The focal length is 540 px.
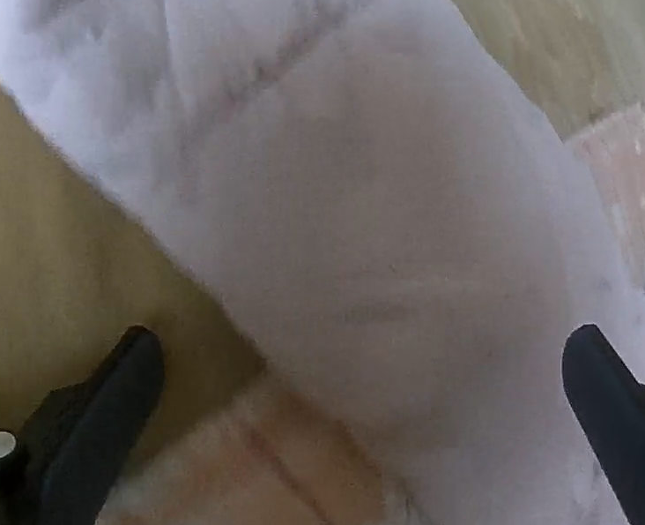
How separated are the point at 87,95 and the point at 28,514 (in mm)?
72

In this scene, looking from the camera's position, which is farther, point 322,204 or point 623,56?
point 623,56

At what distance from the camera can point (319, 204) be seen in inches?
4.68

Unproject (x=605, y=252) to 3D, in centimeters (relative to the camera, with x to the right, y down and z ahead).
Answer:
(11.7, -0.1, 20.4)

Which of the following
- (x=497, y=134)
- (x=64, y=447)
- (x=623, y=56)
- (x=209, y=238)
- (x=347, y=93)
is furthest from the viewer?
(x=623, y=56)

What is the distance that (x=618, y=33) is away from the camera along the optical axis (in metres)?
0.491

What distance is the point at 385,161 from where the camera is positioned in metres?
0.132

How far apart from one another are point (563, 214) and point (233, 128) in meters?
0.133

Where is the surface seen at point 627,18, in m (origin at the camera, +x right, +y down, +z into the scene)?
(0.394, -0.305, 0.568)

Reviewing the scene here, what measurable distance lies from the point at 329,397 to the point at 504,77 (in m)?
0.136

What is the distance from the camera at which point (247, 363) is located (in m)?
0.128

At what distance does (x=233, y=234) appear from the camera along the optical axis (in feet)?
0.355

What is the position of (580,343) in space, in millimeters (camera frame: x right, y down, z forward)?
(52, 18, 101)

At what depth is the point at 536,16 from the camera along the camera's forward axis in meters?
0.311

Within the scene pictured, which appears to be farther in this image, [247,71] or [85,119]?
[247,71]

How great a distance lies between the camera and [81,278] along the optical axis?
0.357 ft

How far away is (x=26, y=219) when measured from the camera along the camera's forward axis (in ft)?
0.339

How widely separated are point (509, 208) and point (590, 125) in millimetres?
201

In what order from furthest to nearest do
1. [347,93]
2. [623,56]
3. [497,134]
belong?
[623,56], [497,134], [347,93]

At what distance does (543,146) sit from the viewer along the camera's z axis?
18.9 cm

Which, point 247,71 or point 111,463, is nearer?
point 111,463

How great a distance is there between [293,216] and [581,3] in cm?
43.9
